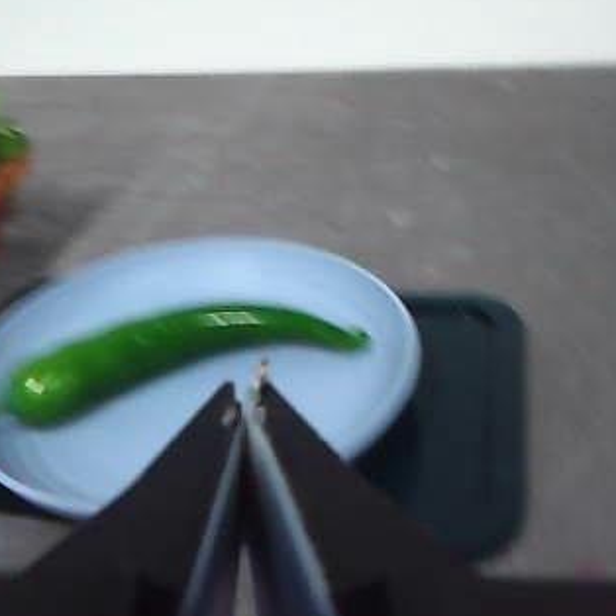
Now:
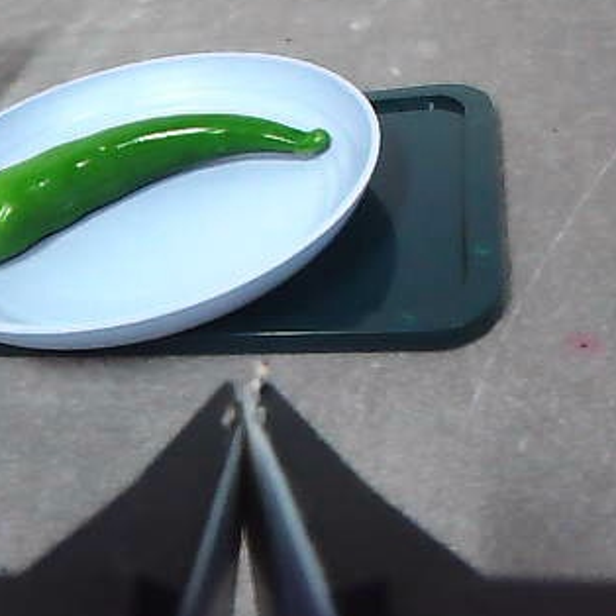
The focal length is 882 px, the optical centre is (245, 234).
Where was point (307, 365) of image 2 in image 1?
hidden
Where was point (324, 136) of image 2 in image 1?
[364, 337]
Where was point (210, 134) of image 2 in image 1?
[260, 324]
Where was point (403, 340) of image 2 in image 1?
hidden
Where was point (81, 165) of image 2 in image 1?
[140, 341]
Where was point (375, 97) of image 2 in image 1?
[412, 299]
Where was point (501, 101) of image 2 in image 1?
[528, 317]
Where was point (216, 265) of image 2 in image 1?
hidden
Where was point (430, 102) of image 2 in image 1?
[462, 311]
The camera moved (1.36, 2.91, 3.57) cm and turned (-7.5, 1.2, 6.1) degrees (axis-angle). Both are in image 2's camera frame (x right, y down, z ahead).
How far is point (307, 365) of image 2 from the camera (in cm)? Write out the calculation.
In image 1: hidden, so can't triangulate
Estimated depth ≈ 29.1 cm
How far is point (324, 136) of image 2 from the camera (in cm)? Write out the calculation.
In image 1: (364, 337)
Lens distortion: small
Without the rotation = (364, 337) rotated by (7.5, -1.2, -6.1) degrees = (349, 209)
Parallax in y = 209 − 136 = 73 px
Pixels from centre = 209 − 234 = -25 px
Depth = (focal length × move down − pixels from centre × move ahead) / parallax = (882 × 2.91 − (-25) × 3.57) / 73 = (2566.62 − (-89.25)) / 73 = 2655.87 / 73 = 36.4 cm
